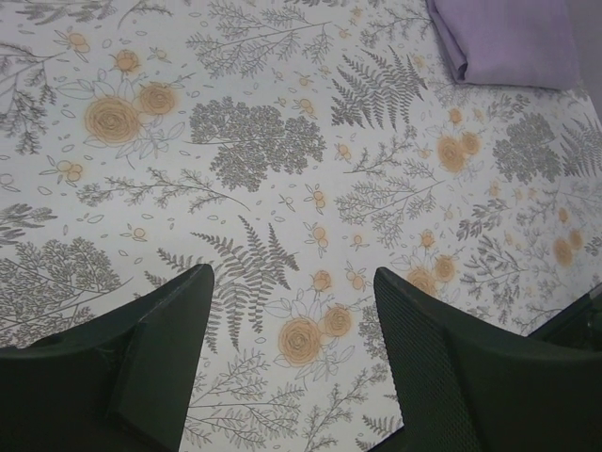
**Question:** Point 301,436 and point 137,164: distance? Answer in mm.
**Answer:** 258 mm

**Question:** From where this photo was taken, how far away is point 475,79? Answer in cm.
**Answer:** 46.2 cm

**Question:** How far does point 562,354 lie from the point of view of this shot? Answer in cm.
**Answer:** 6.2 cm

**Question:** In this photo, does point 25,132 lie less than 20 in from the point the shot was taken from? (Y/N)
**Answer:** Y

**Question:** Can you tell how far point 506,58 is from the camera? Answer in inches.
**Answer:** 18.4 in

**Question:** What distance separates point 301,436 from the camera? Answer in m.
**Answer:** 0.303 m

